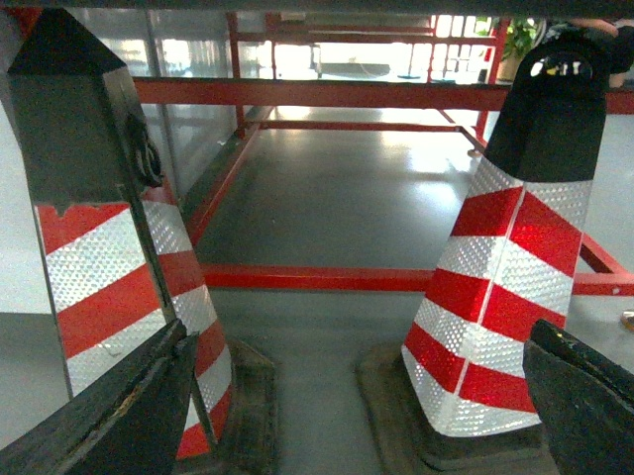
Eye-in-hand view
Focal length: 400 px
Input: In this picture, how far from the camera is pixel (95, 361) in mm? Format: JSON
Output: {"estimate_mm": 494}
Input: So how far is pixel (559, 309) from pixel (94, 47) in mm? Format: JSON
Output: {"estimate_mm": 641}
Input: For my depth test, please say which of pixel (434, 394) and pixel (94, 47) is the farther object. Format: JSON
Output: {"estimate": "pixel (434, 394)"}
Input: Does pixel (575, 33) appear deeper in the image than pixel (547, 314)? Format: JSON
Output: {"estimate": false}
